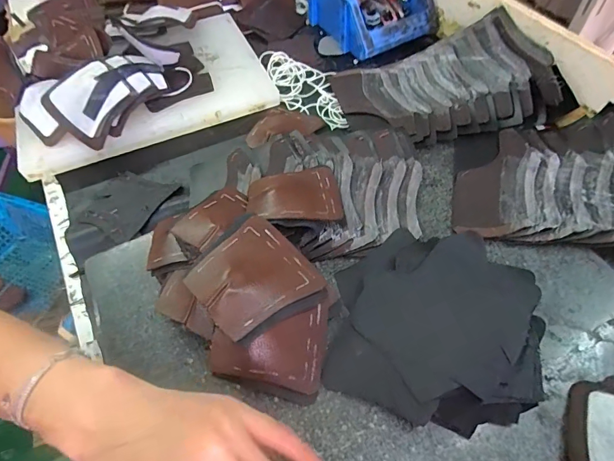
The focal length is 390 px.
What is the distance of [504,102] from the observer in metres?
0.44

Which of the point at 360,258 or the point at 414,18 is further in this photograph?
the point at 414,18

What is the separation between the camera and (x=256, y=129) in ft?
1.52

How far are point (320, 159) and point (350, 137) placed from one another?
4.7 centimetres

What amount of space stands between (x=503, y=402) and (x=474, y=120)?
0.30m

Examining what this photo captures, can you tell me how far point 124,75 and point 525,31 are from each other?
0.45 meters

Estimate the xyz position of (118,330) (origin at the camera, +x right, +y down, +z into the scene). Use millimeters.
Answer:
(-153, 81, 319)

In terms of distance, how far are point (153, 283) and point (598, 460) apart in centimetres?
33.8

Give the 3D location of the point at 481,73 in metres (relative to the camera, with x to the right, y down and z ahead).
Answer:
(0.207, -0.187, 0.466)

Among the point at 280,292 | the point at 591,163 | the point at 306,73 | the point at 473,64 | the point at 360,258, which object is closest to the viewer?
the point at 280,292

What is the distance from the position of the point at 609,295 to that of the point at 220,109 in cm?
42.1

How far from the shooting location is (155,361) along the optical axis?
30.1 cm

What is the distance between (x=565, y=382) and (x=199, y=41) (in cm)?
54.8

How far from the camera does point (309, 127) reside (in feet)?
1.52

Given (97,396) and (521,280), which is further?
(521,280)

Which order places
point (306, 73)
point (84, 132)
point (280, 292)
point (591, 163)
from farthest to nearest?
point (306, 73), point (84, 132), point (591, 163), point (280, 292)

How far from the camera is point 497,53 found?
1.509 feet

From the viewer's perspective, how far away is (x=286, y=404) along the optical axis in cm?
27.9

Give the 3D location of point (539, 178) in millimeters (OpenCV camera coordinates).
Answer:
(221, -49, 374)

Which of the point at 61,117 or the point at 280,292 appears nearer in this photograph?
the point at 280,292

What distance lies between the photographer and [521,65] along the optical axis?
43.9 centimetres

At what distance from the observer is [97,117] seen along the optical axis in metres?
0.42

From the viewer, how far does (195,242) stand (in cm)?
30.8
